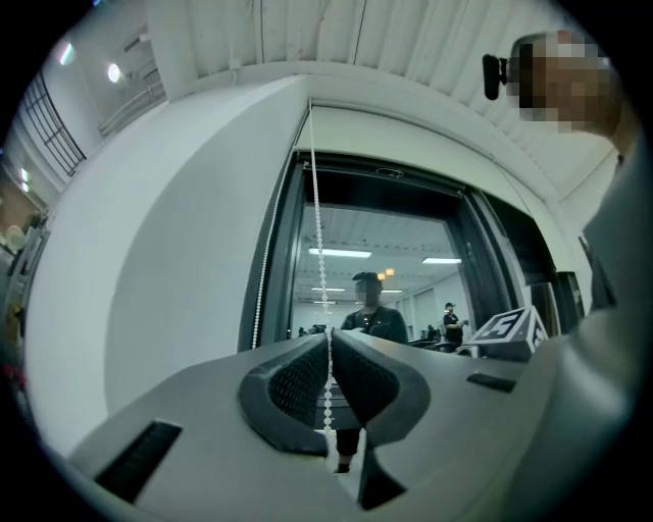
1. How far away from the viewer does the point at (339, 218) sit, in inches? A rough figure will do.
100
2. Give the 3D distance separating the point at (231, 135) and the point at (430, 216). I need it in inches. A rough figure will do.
34
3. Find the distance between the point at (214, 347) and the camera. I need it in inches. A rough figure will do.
7
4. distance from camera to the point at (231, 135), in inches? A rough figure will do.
7
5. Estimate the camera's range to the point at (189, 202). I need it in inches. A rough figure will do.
5
